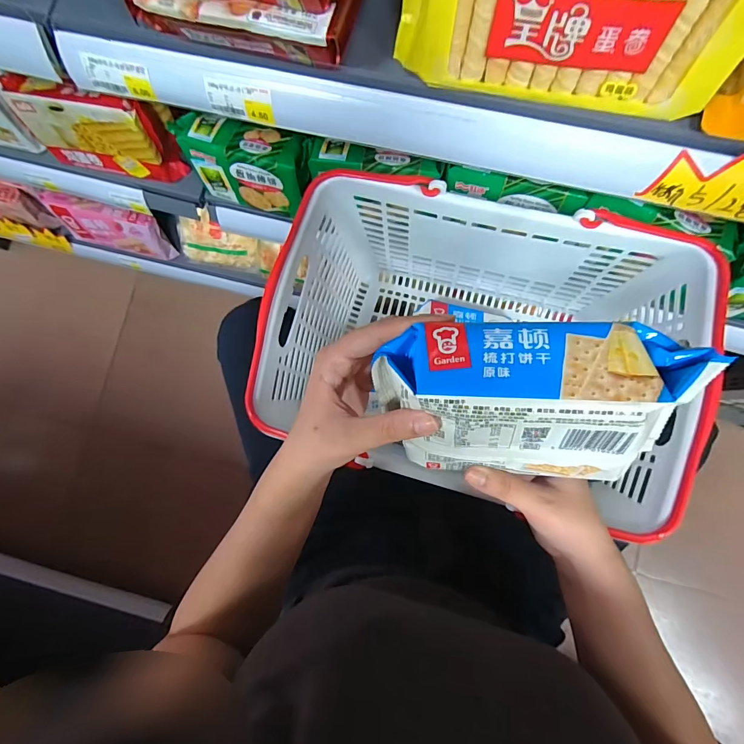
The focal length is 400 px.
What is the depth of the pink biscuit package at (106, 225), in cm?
94.6
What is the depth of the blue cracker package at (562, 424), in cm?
23.1
